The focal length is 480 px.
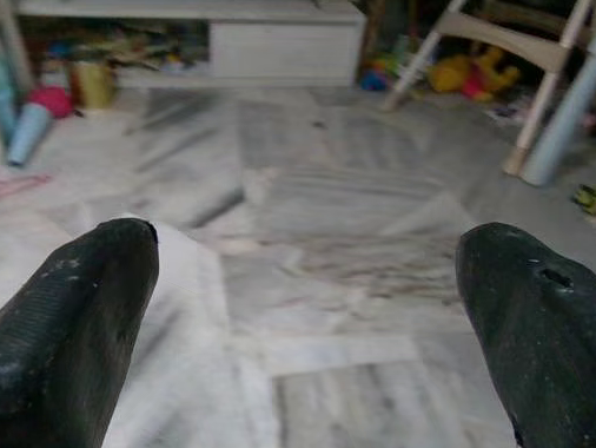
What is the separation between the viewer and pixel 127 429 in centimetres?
81.6

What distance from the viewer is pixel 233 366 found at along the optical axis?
0.906 m

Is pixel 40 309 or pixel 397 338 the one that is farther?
pixel 397 338

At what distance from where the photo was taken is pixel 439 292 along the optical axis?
1104mm

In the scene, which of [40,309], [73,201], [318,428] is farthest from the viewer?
[73,201]

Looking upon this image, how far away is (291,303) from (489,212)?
661 mm

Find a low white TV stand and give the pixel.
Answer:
[249,45]

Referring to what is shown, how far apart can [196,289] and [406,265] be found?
0.495 meters

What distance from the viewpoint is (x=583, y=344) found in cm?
6.6

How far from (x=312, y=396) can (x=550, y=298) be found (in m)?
0.865

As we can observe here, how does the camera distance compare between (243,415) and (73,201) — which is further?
(73,201)

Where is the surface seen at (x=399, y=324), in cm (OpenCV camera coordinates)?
(21.2, 21.1, 102.0)

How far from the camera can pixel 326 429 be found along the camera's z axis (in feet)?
2.759

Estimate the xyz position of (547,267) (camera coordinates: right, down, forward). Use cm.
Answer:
(3.9, 0.7, 7.8)

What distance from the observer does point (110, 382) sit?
75mm

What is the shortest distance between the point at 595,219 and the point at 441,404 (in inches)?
32.19

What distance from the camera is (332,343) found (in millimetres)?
968

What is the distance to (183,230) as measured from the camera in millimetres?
1154
